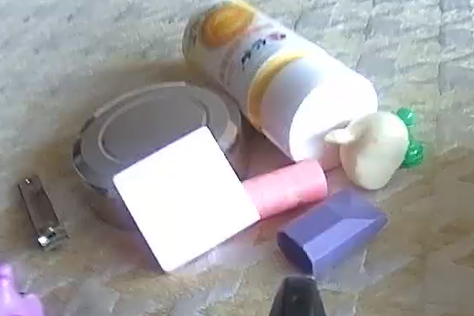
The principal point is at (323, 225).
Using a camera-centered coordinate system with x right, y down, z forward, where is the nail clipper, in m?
-0.113, -0.001, 0.255

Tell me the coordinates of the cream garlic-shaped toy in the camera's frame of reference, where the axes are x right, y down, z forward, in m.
0.029, -0.026, 0.237

